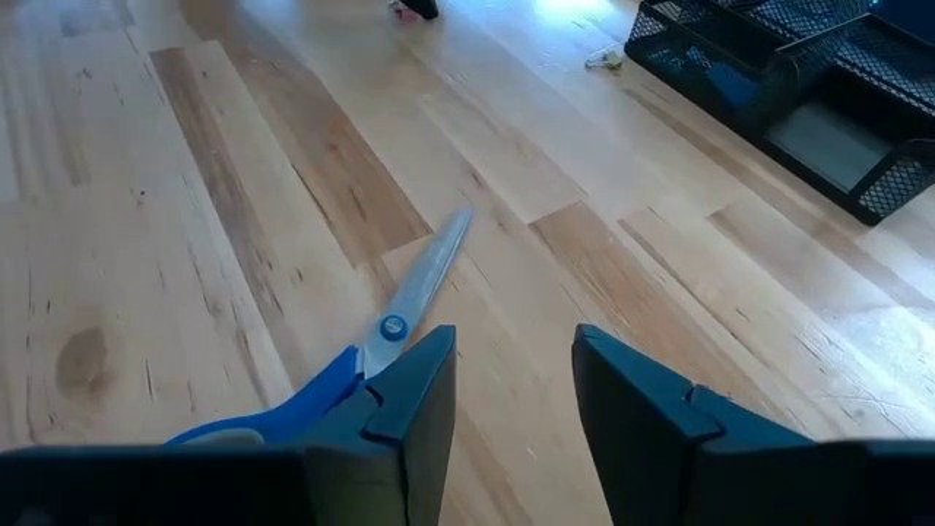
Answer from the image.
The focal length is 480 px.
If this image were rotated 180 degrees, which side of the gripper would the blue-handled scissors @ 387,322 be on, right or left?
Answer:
right
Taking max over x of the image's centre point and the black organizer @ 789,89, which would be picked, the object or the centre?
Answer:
the object
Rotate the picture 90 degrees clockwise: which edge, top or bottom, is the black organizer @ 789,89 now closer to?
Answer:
bottom
